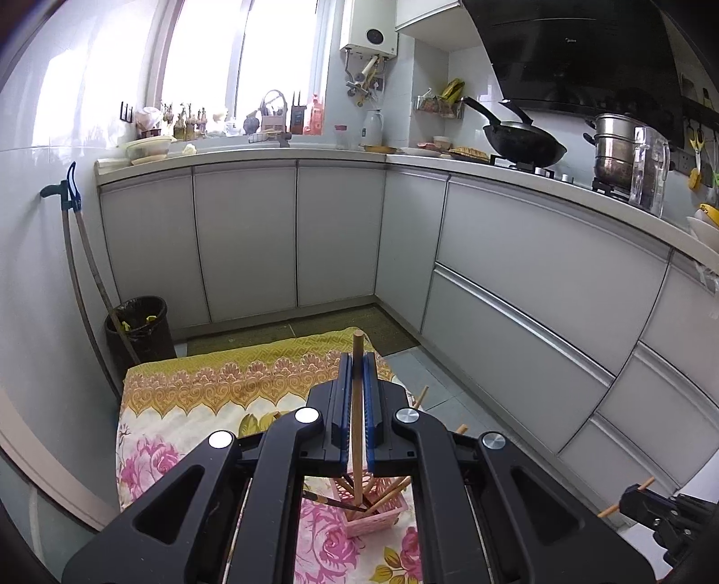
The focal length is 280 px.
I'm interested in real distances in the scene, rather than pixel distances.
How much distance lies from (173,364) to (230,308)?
1.956ft

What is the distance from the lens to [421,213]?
1.008 m

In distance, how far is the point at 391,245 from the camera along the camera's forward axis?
1224 mm

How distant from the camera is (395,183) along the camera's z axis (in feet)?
3.639

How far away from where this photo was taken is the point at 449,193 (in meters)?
0.858

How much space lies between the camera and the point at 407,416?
0.078m

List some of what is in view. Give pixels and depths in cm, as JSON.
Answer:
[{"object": "pink basket", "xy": [375, 516], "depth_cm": 23.7}]

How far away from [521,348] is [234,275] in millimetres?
1064

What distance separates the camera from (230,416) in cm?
44.3

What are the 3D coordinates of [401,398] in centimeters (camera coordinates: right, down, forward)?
(1.4, 3.7, 9.1)

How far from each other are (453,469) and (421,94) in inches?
67.26

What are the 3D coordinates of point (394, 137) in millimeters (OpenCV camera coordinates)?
(205, -926, 1445)

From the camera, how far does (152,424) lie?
373 millimetres

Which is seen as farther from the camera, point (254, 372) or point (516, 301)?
point (516, 301)

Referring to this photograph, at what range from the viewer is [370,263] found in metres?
1.343

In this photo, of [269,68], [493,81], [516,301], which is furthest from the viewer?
[269,68]

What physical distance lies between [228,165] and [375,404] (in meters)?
1.028

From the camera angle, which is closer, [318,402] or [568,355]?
[318,402]
